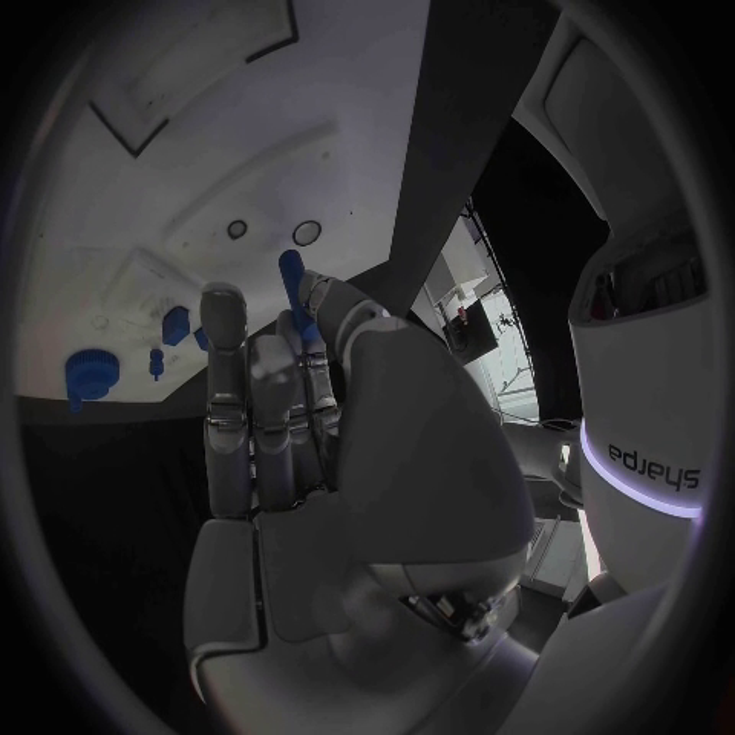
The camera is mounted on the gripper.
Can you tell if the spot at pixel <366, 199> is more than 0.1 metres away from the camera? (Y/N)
Y.
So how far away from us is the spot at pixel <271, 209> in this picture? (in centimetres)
10.5 centimetres.
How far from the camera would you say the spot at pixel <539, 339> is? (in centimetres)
94.9 centimetres.
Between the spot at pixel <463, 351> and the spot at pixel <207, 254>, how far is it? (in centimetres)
183.0 centimetres.
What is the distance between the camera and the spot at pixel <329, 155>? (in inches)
3.7 inches.
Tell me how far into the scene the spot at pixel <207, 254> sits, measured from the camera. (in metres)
0.104 metres.
